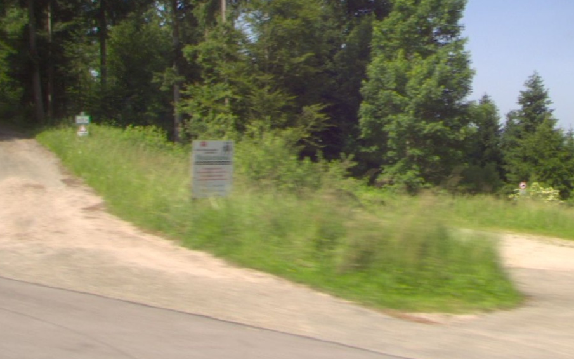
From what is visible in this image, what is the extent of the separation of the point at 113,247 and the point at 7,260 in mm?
1743

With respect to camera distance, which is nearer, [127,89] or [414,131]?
[414,131]

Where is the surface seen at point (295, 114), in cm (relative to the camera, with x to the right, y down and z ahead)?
(58, -386, 3801)

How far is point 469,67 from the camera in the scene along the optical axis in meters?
36.6

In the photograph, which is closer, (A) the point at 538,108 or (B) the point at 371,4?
(B) the point at 371,4

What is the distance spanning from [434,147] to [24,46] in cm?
3194

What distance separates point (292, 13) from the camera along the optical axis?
3367 centimetres

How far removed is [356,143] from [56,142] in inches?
656

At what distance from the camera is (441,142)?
3660 centimetres

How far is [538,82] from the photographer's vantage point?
63.4 m

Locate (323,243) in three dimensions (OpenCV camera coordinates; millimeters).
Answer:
(516, 821, 8517)

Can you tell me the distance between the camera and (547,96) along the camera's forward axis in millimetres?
63224

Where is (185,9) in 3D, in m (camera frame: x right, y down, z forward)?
(-6.77, -11.02, 42.03)

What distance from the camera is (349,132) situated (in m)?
38.5

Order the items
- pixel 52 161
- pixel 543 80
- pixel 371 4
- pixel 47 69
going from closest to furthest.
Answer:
pixel 52 161
pixel 47 69
pixel 371 4
pixel 543 80

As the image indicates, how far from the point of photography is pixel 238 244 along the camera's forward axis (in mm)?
9730

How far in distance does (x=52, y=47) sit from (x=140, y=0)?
9.31 metres

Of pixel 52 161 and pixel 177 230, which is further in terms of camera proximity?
pixel 52 161

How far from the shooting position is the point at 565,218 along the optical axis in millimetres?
26941

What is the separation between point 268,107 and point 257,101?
1.05 meters

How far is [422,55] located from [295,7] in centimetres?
753

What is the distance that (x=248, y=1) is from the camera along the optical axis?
37.2 m

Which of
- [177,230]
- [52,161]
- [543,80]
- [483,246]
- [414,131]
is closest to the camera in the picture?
[483,246]
